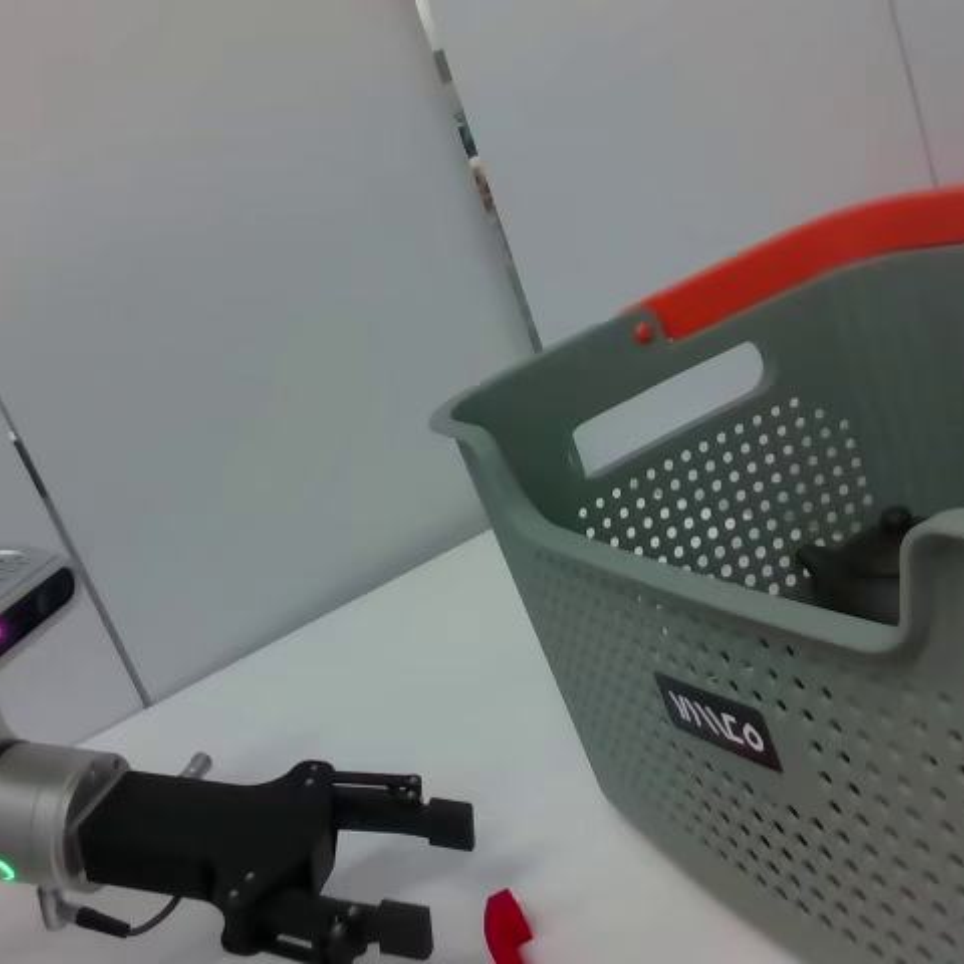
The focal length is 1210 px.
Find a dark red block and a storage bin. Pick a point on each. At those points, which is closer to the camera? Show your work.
Dark red block: pixel (511, 926), depth ≈ 48.1 cm
Storage bin: pixel (834, 665), depth ≈ 31.7 cm
Compare the depths: 31.7 < 48.1
Closer to the camera: storage bin
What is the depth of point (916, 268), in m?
0.56
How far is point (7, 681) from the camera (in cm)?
84.5
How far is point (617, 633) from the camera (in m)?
0.43
